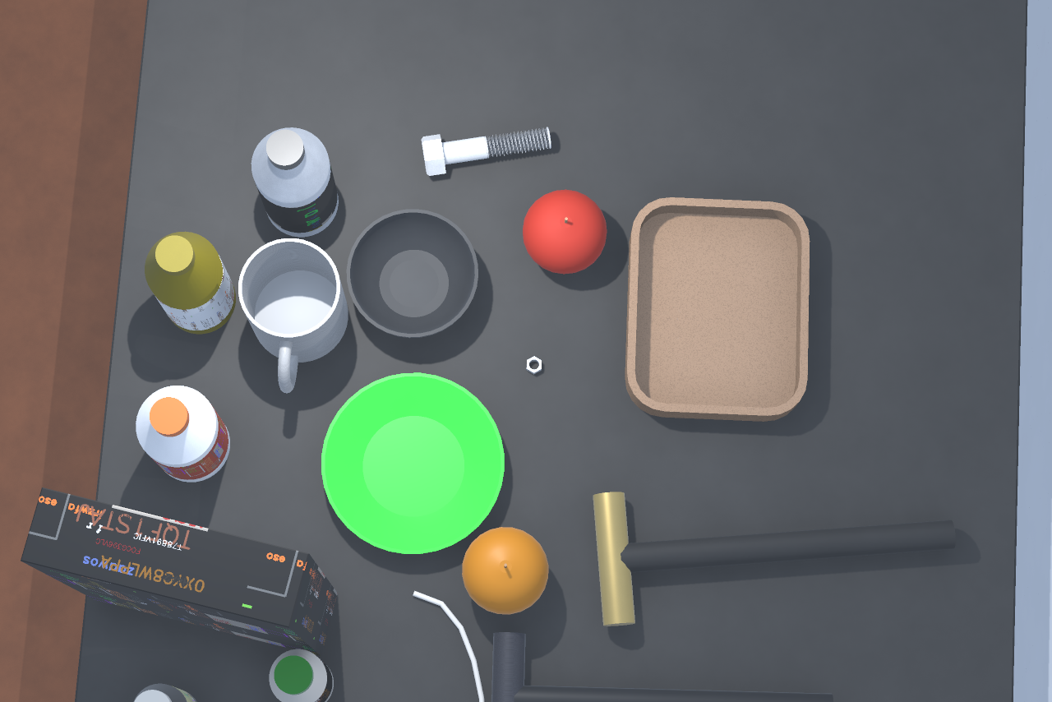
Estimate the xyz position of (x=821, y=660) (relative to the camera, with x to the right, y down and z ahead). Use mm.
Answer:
(249, 260, 1885)

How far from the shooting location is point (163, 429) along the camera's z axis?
1770 millimetres

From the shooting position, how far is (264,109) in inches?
77.72

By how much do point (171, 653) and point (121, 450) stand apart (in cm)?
17.9

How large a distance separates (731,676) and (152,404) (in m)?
0.53

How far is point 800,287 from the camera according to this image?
6.299 feet

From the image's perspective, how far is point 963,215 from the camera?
1.96 metres

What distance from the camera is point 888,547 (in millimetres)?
1882

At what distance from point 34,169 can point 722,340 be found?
1.11m

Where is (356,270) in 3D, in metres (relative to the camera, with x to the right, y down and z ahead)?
(-0.145, -0.069, 1.918)

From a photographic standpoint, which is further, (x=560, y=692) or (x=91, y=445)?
(x=91, y=445)

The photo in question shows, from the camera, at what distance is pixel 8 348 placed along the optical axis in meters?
2.66

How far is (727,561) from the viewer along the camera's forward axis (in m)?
1.88

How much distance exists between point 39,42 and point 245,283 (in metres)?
1.01

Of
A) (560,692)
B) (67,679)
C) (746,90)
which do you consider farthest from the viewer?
(67,679)

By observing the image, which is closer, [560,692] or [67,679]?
[560,692]

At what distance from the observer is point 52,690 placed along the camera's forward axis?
258.4cm
